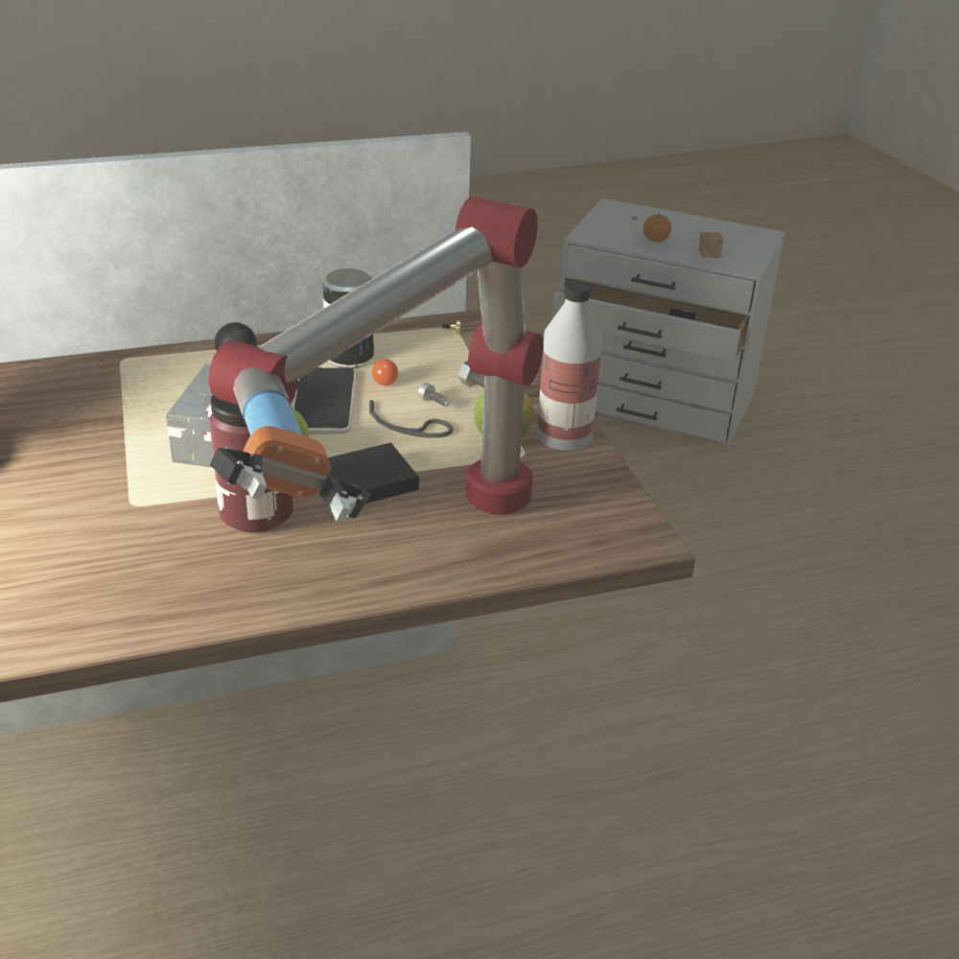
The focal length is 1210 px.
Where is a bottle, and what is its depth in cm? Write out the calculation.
Location: (570, 373)
Endpoints: (564, 450), (577, 281)
Apparent size = √((577 - 564)² + (450 - 281)²) = 169 px
Physical size ≈ 21.3 cm
Distance from the camera = focal length · physical size / apparent size = 1210 · 21.3 / 169 = 152.5 cm
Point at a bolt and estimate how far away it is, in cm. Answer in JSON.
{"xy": [432, 394], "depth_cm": 156.7}
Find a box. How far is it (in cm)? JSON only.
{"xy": [376, 471], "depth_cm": 140.8}
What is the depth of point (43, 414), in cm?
152.3
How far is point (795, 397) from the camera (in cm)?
349.3
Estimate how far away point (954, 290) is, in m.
4.130
